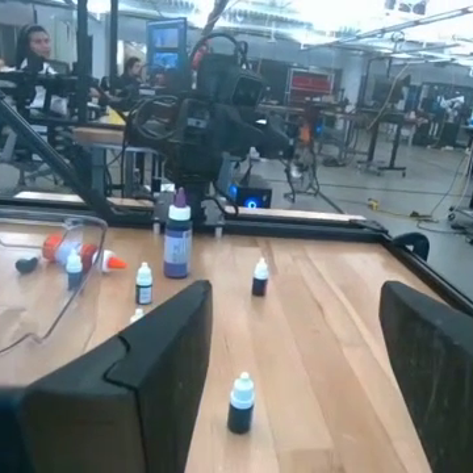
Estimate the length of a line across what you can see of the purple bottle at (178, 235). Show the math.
Real size ≈ 11.6 cm
Endpoints: (178, 191), (178, 277)
Size in the image = 277 - 191 = 86 px
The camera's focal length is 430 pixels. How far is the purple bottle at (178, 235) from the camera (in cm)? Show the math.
Depth = focal length * real size / size in the image = 430 * 11.6 / 86 = 58.0 cm
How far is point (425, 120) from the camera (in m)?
4.81
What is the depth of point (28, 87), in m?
2.17
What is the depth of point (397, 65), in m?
4.83
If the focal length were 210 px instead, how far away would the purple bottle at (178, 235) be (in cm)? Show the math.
Depth = focal length * real size / size in the image = 210 * 11.6 / 86 = 28.3 cm
